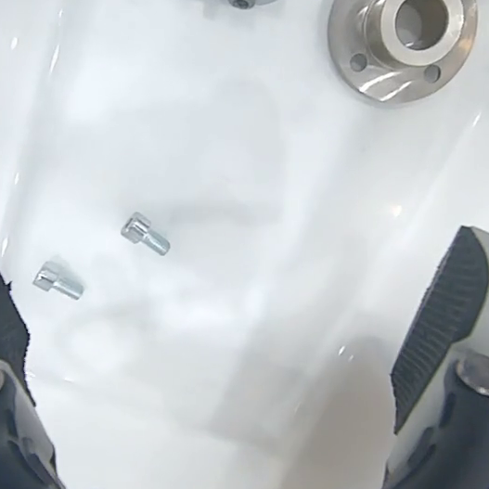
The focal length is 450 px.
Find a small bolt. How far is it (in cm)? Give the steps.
Location: (136, 229)
Edges: (127, 221), (167, 251)
Apparent size = √((167 - 127)² + (251 - 221)²) = 50 px
Real size ≈ 2.3 cm
Depth = focal length · real size / apparent size = 450 · 2.3 / 50 = 20.7 cm
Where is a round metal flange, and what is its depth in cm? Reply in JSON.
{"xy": [405, 11], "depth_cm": 16.8}
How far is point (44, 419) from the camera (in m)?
0.240
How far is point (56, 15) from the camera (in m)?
0.176
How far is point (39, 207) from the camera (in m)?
0.202
